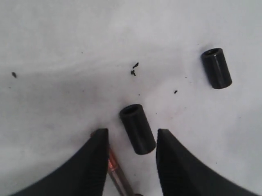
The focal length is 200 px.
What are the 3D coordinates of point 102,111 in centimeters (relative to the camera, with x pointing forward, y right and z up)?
(14.1, -2.0, -1.5)

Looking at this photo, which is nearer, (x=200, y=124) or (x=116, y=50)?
(x=116, y=50)

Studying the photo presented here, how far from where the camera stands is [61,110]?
0.418 feet

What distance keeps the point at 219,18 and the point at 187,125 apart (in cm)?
10.2

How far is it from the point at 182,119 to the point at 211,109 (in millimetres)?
37

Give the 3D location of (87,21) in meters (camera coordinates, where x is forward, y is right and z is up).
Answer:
(0.129, -0.028, 0.044)

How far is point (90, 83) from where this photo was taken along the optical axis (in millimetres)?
135

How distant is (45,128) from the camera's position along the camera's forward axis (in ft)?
0.407

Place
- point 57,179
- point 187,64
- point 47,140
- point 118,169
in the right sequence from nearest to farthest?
point 57,179 → point 47,140 → point 118,169 → point 187,64

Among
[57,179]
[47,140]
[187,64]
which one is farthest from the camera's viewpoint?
[187,64]

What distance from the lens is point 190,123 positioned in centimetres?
18.4

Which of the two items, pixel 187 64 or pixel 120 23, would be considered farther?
pixel 187 64

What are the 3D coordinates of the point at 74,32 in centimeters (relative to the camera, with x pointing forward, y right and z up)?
(12.6, -3.5, 3.5)

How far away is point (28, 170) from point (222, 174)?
187 mm

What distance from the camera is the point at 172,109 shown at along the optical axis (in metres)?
0.172

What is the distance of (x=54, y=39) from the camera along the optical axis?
0.121m

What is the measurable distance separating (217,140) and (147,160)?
0.084m

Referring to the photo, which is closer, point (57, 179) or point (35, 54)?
point (57, 179)

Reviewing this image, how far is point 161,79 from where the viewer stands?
0.534ft

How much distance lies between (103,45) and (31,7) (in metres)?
0.045

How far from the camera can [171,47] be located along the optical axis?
16.4 cm

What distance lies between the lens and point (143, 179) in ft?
0.542

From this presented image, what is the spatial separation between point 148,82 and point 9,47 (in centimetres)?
9.4
